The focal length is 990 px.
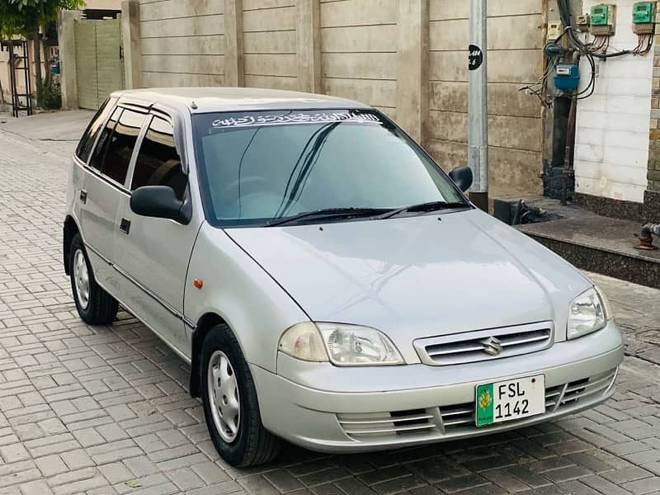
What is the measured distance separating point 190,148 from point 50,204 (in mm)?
7757

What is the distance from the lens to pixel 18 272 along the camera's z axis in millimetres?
8742

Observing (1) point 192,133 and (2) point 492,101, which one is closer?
(1) point 192,133

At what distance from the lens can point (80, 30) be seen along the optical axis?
92.1 feet

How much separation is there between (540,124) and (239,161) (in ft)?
21.3

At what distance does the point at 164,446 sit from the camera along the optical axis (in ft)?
16.0

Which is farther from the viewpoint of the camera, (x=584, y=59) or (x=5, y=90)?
(x=5, y=90)

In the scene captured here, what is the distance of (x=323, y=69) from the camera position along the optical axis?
51.6ft

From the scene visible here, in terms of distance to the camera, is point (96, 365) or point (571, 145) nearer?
point (96, 365)

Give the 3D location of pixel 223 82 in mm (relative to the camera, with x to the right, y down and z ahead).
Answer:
(-2073, -3235, 19312)

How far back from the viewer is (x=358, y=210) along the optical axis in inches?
204

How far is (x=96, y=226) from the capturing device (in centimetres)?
645

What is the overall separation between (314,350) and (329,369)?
101 millimetres

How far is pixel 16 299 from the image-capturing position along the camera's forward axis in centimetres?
783

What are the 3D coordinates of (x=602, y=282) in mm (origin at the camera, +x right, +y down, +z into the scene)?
(2205, 284, 7984)

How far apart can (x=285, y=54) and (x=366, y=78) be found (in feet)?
9.63

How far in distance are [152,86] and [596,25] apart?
15.2 m

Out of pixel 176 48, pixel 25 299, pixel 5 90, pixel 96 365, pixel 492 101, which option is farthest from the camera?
pixel 5 90

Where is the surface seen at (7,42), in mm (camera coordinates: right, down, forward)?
(-9287, -5895, 28391)

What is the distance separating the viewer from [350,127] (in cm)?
571

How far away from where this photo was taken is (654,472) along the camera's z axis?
453cm

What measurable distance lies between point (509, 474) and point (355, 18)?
36.4ft

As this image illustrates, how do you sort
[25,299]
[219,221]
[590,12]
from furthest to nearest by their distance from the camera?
[590,12] > [25,299] > [219,221]
